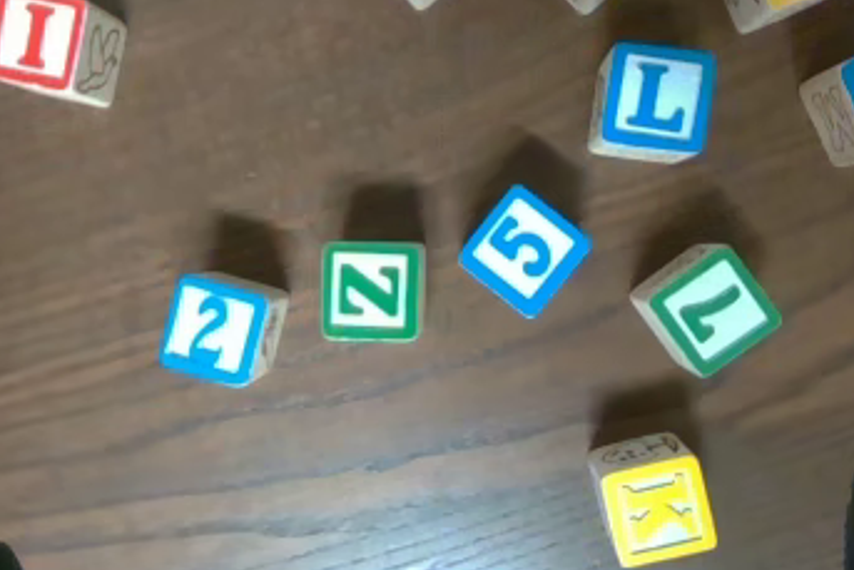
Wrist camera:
> Length of the straight line joining the red-lettered cube @ column 56, row 46 and the yellow-topped cube @ column 648, row 469, in centimetres?
22.6
> What's the range from the camera to the red-lettered cube @ column 56, row 46, in centimetres?
25.2
> What's the distance from my viewpoint to the yellow-topped cube @ column 648, row 469, in centimetres?
24.6
> width of the yellow-topped cube @ column 648, row 469, in centimetres?
3.2
